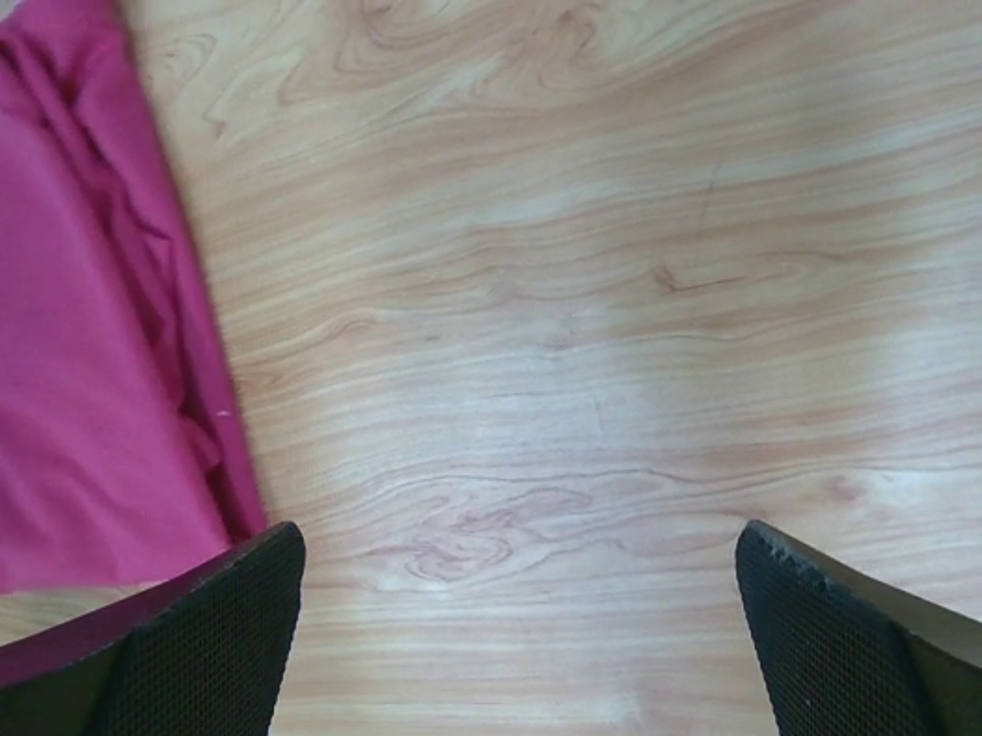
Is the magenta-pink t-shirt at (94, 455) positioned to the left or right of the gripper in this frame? left
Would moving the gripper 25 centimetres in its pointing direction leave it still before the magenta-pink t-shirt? no
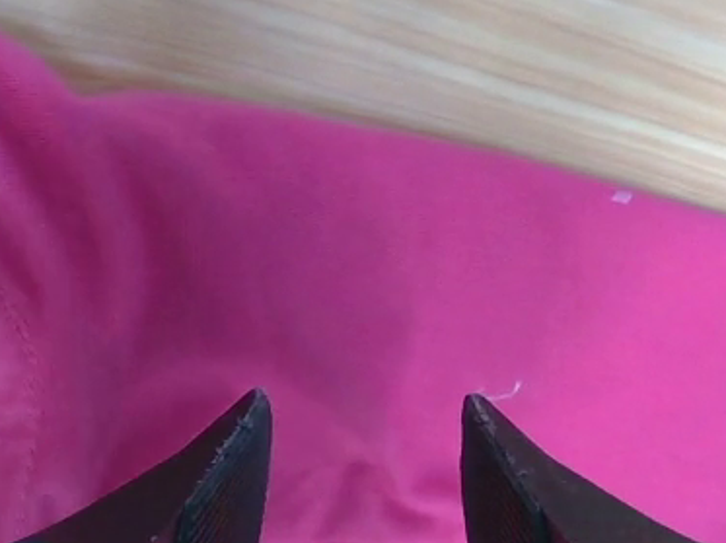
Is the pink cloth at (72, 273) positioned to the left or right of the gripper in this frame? left
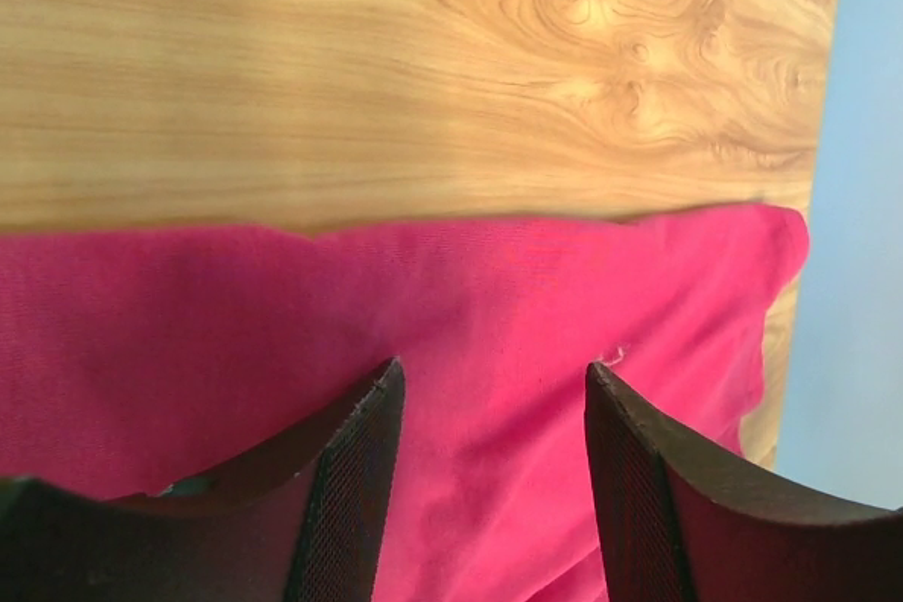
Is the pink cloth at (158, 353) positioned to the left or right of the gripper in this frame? left
